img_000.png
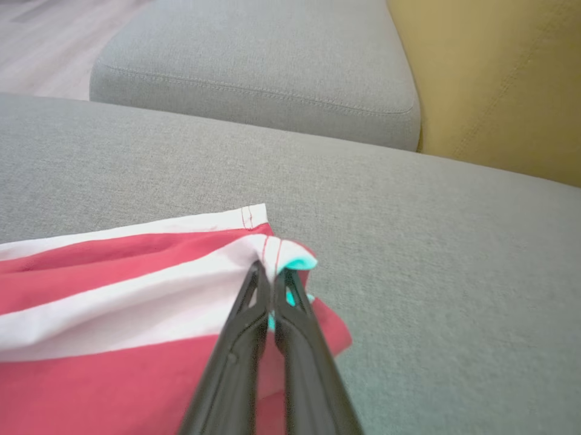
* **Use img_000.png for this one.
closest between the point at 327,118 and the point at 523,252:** the point at 523,252
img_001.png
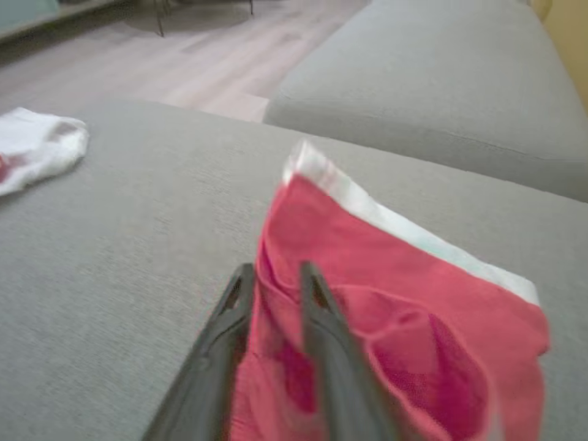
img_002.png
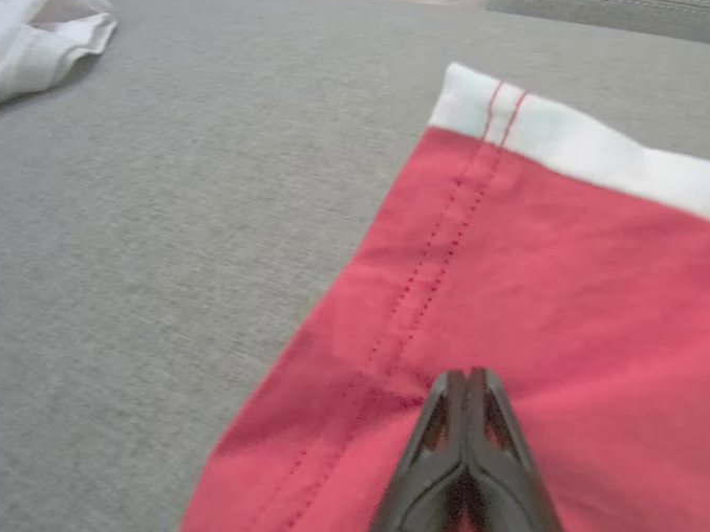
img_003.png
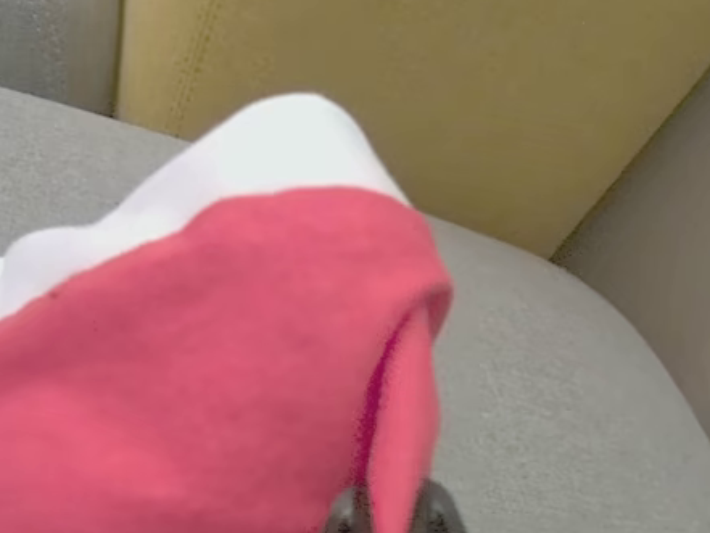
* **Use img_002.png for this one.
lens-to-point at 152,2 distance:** 38.0 centimeters
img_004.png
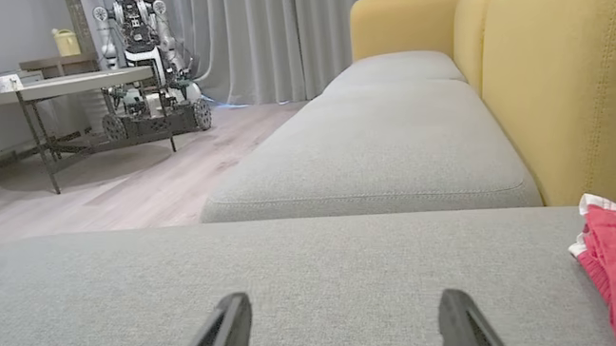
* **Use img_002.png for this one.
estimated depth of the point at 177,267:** 17.9 centimeters
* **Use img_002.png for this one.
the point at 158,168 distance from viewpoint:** 22.2 centimeters
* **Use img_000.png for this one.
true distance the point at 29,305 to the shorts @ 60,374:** 3.7 centimeters
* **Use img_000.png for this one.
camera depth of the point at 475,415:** 16.9 centimeters
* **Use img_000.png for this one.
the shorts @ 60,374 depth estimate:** 12.8 centimeters
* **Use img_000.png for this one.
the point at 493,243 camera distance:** 25.4 centimeters
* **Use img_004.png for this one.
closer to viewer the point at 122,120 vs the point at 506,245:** the point at 506,245
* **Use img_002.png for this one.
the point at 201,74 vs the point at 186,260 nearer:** the point at 186,260
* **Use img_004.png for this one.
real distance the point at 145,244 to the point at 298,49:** 320.5 centimeters
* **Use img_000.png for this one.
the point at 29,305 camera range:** 13.5 centimeters
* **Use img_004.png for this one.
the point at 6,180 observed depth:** 250.9 centimeters
